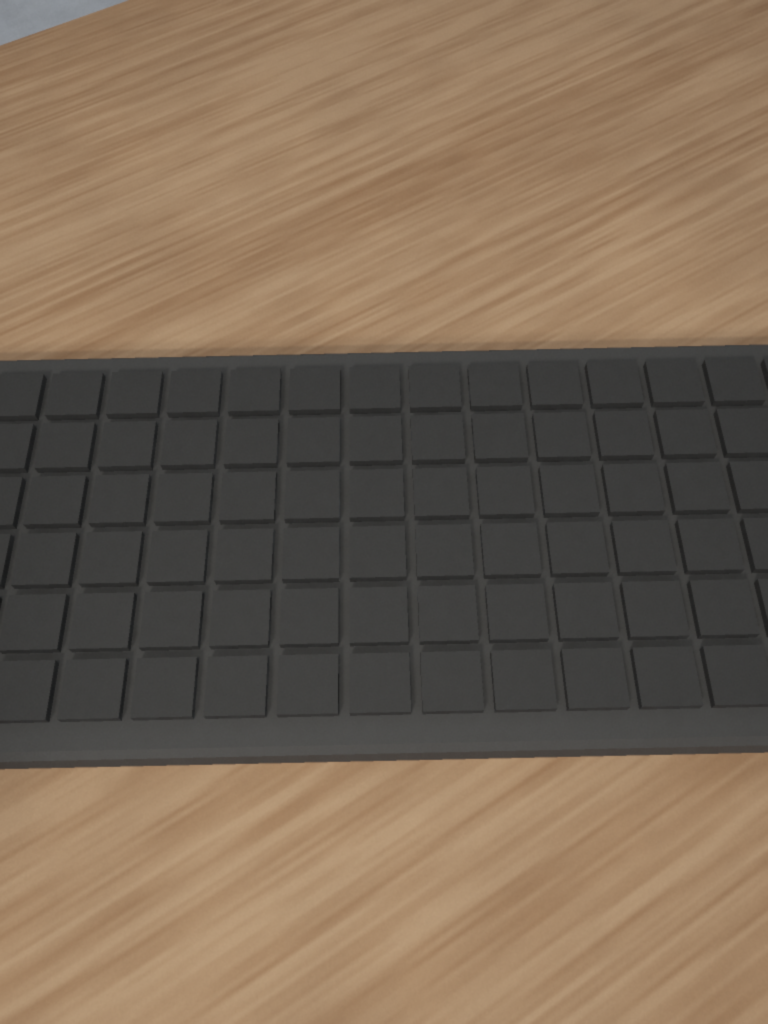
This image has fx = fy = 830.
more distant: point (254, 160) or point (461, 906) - point (254, 160)
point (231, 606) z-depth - 23.1 cm
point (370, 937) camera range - 20.8 cm
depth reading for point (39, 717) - 21.7 cm
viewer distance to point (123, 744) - 21.7 cm
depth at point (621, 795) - 22.3 cm
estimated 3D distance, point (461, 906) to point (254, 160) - 28.1 cm
